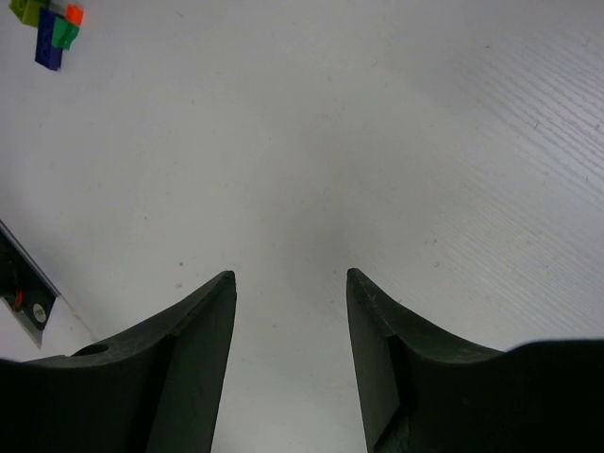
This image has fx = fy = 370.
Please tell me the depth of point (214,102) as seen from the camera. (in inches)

14.0

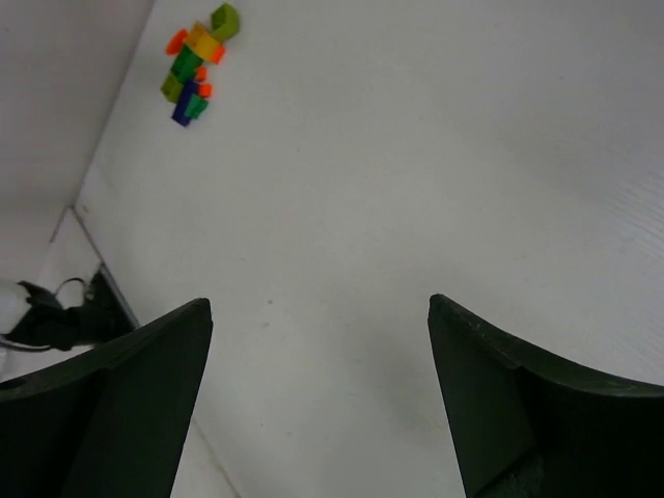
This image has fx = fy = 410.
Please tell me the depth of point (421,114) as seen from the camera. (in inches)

14.6

